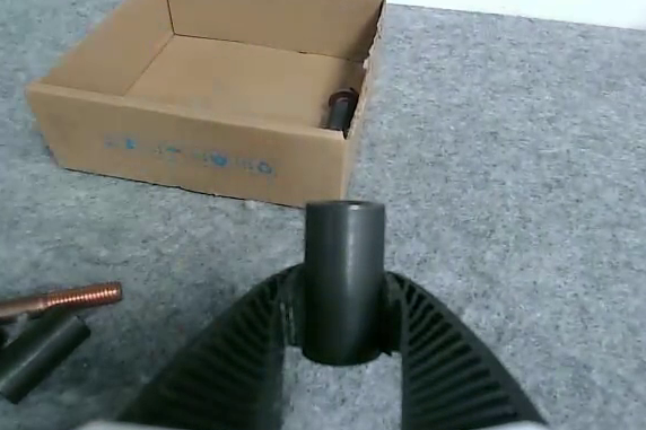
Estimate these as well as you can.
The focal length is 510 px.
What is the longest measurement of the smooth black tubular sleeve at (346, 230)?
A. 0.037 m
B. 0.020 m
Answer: A
